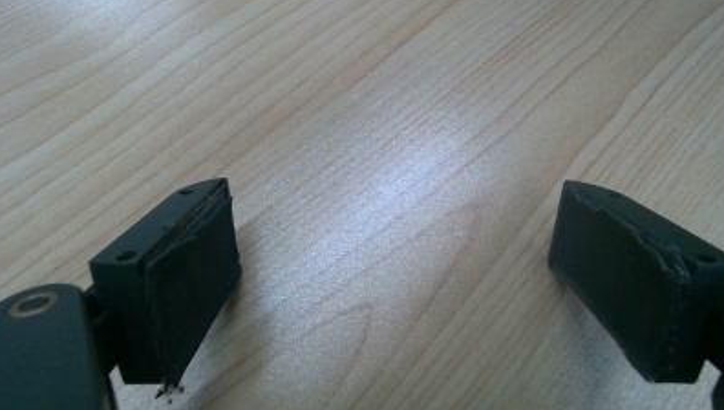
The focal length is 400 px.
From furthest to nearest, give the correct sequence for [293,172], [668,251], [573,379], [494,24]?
1. [494,24]
2. [293,172]
3. [573,379]
4. [668,251]

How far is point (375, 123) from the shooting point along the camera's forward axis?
0.397 ft

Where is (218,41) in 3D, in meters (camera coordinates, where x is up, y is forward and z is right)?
(0.055, 0.135, -0.048)

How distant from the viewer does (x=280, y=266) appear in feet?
0.334

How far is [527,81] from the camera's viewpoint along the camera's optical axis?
129mm

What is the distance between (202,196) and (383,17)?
96 millimetres

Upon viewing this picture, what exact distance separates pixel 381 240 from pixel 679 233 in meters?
0.063

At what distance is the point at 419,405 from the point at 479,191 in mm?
58

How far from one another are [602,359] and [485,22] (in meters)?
0.113

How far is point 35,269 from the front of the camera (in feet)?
0.331

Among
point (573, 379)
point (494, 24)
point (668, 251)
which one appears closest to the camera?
point (668, 251)

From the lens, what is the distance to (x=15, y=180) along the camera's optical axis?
112 millimetres

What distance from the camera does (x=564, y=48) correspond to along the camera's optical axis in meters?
0.135

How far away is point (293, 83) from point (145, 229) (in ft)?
0.241

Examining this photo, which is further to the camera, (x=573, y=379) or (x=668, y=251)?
(x=573, y=379)

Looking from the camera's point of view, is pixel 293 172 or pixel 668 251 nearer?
pixel 668 251

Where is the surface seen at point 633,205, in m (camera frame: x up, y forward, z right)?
(0.000, 0.075, 0.052)

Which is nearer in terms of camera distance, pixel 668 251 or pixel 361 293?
pixel 668 251

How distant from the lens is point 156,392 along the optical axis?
89mm

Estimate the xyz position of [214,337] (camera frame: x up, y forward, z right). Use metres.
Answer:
(-0.031, 0.094, -0.035)

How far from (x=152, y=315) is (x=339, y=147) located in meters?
0.069

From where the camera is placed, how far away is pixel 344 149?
0.117 meters

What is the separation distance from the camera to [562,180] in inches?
4.45
